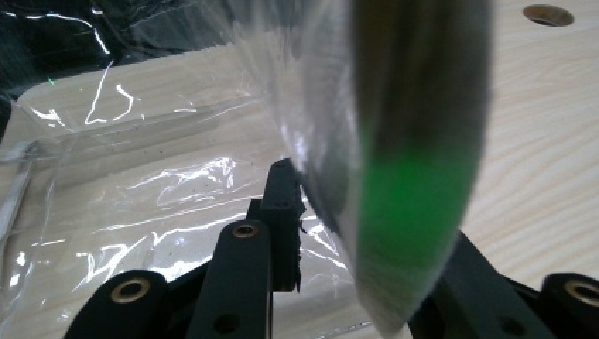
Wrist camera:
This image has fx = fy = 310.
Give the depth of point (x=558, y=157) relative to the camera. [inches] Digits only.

8.7

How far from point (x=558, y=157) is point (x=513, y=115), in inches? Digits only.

1.9

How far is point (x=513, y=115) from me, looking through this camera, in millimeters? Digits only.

250

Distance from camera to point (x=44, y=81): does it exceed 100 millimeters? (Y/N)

Y

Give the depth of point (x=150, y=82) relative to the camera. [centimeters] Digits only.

29.5

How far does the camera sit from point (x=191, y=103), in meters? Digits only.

0.273

